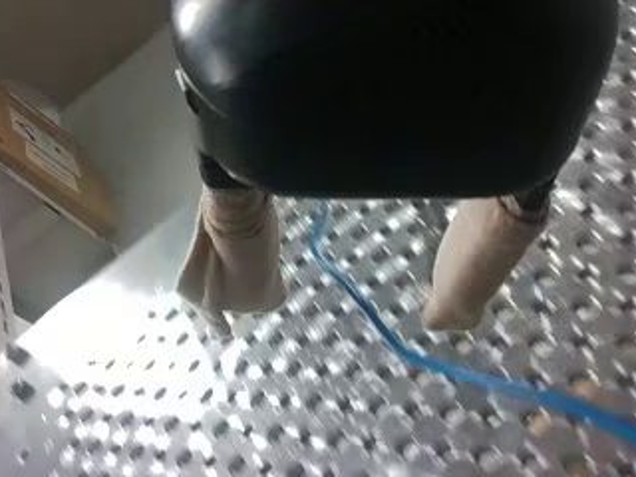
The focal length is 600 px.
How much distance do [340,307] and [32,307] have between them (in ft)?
4.77

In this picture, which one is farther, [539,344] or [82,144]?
[82,144]

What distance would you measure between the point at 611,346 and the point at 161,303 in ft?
0.71

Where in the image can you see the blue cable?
(495,382)

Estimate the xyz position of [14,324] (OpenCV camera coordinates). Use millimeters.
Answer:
(-433, 124, 870)

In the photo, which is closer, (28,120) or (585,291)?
(585,291)

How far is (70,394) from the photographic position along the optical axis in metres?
0.31

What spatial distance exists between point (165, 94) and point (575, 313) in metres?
1.92

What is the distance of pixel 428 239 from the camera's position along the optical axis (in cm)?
26.0

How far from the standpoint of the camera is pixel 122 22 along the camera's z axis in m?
2.26

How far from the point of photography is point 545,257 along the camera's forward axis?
228mm

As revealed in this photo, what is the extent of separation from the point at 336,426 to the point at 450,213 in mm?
103

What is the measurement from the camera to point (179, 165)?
1.68 m

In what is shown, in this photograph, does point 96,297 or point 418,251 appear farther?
point 96,297

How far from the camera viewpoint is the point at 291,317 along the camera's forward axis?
271 millimetres

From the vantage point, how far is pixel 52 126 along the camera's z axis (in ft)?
5.89

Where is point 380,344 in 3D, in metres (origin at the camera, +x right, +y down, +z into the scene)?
(0.025, 0.043, 0.240)

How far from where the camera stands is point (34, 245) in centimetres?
145.7
